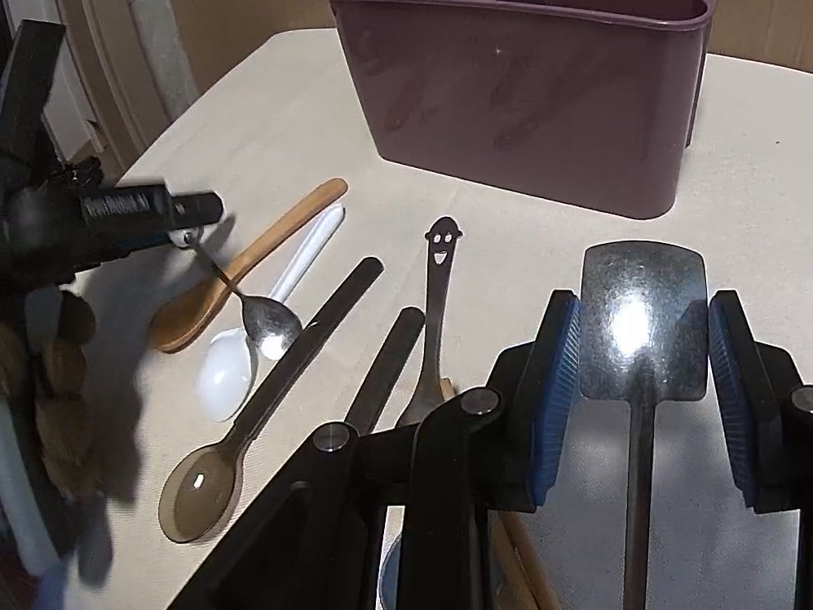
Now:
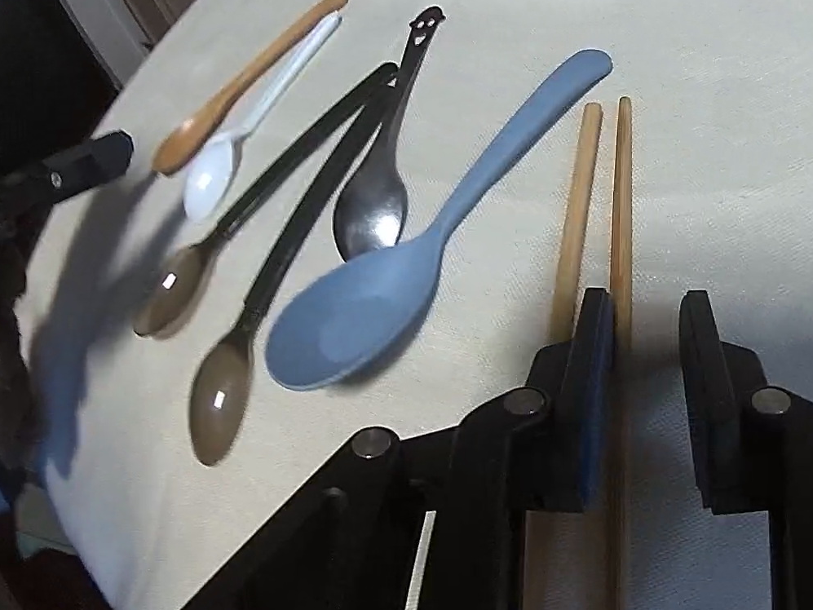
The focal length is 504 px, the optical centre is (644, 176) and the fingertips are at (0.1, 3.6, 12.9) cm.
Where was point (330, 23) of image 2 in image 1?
[334, 215]
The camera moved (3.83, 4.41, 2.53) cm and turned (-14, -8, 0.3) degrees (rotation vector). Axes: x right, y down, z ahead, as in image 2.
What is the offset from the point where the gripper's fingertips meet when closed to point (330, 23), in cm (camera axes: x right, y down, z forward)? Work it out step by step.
Same point in image 1: (334, 215)
Lens distortion: too large to triangulate
Estimated depth ≈ 22.2 cm
Right of the camera ≈ -16.7 cm
Down from the camera ≈ -8.2 cm
Offset = (right, down, depth) - fingertips = (-16.7, -8.2, 22.2) - (0.1, 3.6, 12.9) = (-16.8, -11.8, 9.3) cm
If I closed now, would that point be between the fingertips? no
